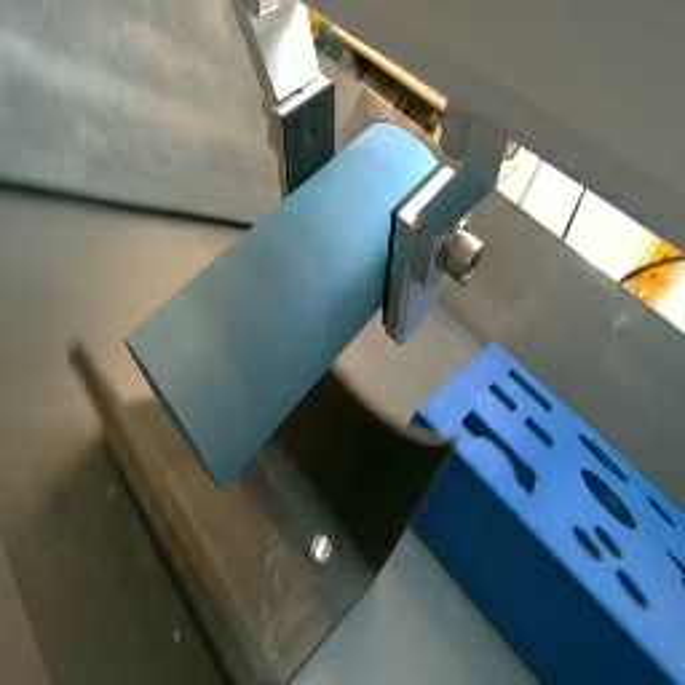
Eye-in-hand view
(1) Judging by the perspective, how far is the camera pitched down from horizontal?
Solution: 23°
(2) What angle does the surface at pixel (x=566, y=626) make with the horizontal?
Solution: 90°
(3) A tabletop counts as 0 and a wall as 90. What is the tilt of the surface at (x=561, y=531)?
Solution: 1°
